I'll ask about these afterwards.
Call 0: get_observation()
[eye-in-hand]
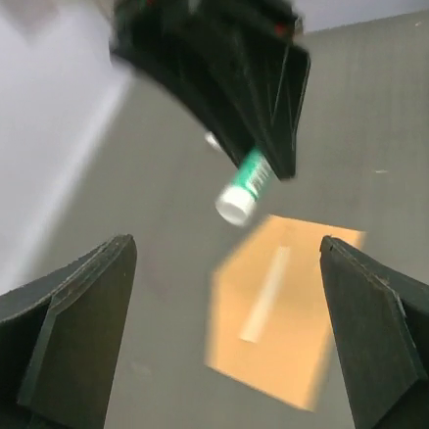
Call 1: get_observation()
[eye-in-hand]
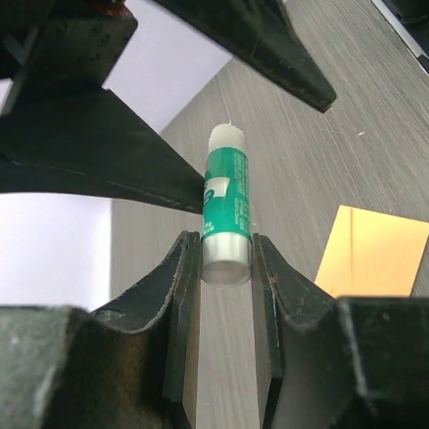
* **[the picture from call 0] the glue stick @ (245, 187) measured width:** 0.018 metres
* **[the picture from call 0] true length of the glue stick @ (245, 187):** 0.043 metres
